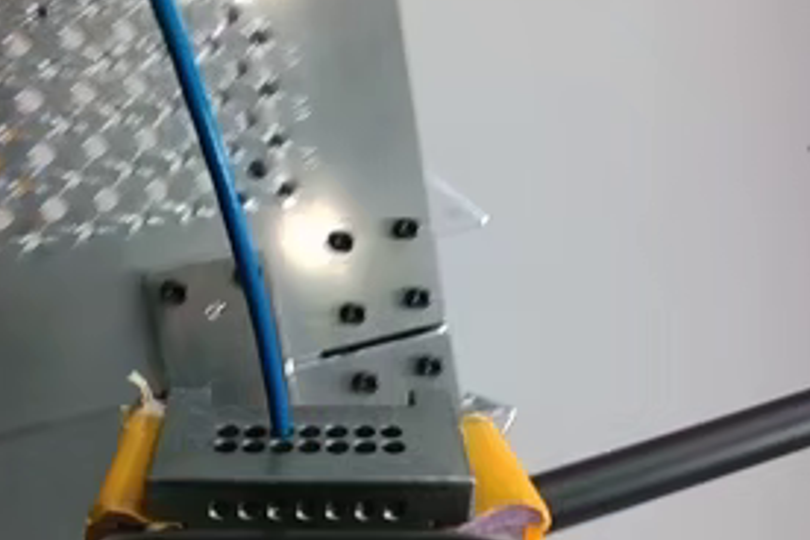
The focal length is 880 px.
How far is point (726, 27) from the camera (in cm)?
44.0
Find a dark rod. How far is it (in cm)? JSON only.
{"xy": [732, 444], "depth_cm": 46.7}
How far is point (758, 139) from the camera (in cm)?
45.2
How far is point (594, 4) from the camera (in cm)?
41.3
